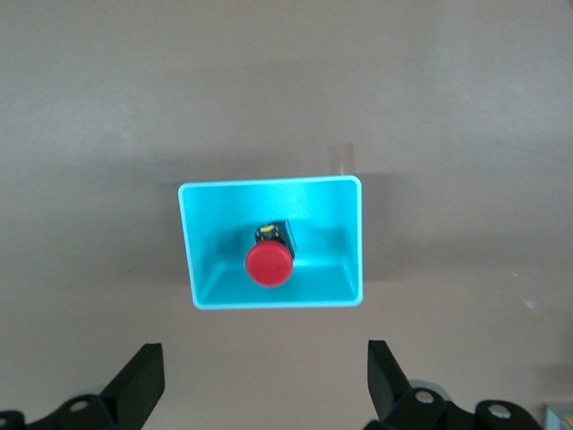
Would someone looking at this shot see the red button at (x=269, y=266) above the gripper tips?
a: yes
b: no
a
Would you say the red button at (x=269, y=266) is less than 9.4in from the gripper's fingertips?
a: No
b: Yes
b
